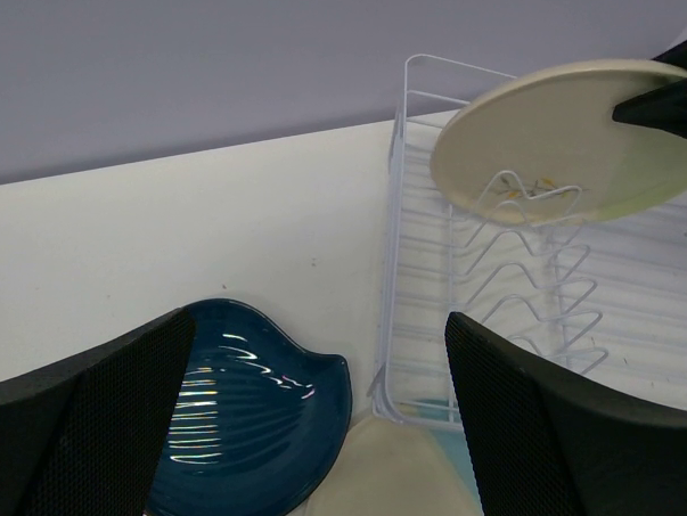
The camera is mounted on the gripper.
Q: The blue leaf dish is how far from the camera, in centimetres?
A: 32.0 cm.
